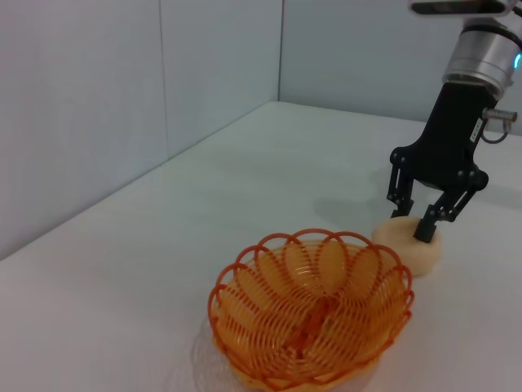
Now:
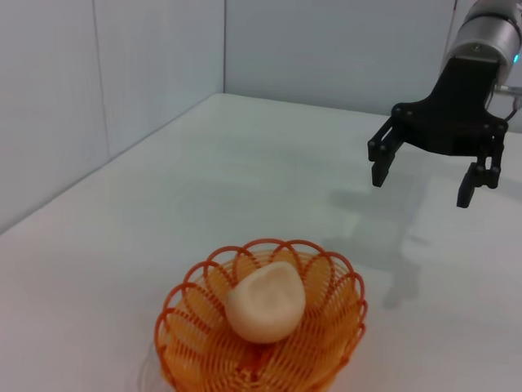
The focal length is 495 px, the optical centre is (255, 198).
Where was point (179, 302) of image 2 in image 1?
[230, 280]
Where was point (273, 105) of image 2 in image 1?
[326, 113]
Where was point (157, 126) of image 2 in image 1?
[213, 128]
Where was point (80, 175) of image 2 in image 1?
[141, 169]
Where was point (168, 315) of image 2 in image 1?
[220, 291]
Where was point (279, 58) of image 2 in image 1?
[333, 67]
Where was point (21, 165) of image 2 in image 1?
[91, 155]
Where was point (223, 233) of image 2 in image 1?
[273, 228]
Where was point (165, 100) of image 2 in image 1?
[222, 105]
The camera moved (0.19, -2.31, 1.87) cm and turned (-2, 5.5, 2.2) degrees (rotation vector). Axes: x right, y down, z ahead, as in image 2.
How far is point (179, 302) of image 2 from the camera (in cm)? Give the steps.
Same point in image 1: (230, 280)
Lens distortion: small
With the camera's turn undone = (230, 280) rotated by (2, -5.5, -2.2) degrees = (185, 265)
Disparity in y = 265 - 302 = -37 px
Pixels from centre = 265 - 198 = 67 px
Depth = (focal length * move down - pixels from centre * move ahead) / disparity = (495 * (-2.31) - 67 * 1.87) / (-37) = (-1143.45 - 125.29) / (-37) = -1268.74 / (-37) = 34.3 cm
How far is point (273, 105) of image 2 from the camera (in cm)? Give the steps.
Same point in image 1: (326, 113)
Lens distortion: small
With the camera's turn undone = (326, 113) rotated by (2, -5.5, -2.2) degrees = (275, 94)
Disparity in y = 94 - 105 = -11 px
Pixels from centre = 94 - 198 = -104 px
Depth = (focal length * move down - pixels from centre * move ahead) / disparity = (495 * (-2.31) - (-104) * 1.87) / (-11) = (-1143.45 - (-194.48)) / (-11) = -948.97 / (-11) = 86.3 cm
